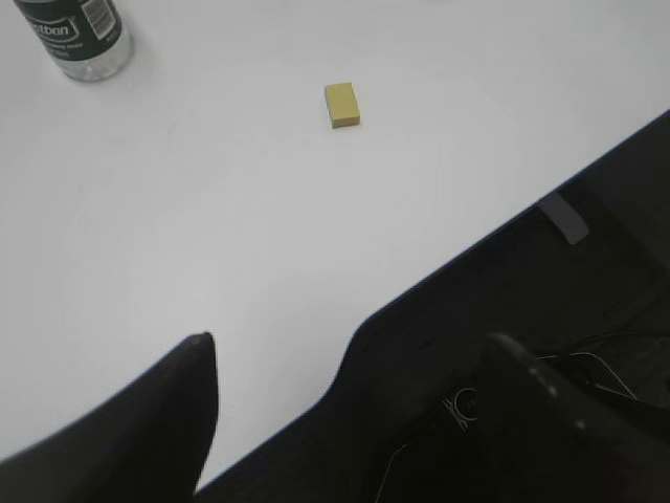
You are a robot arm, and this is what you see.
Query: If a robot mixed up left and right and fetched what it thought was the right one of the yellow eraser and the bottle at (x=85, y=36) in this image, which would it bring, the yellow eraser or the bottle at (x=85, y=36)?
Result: the bottle
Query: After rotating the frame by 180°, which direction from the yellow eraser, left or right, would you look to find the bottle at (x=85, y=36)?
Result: right
